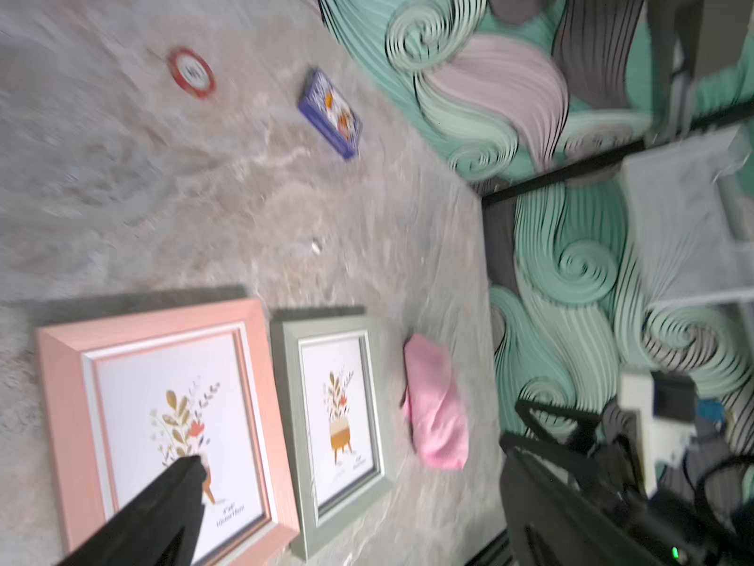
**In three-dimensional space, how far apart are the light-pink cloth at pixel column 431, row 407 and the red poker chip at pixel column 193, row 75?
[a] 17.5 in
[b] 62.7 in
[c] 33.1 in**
a

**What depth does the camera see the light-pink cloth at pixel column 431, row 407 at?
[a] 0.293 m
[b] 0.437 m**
b

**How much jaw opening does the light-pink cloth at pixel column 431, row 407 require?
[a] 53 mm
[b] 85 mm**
b

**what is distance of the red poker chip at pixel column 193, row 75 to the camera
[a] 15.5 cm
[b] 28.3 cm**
b

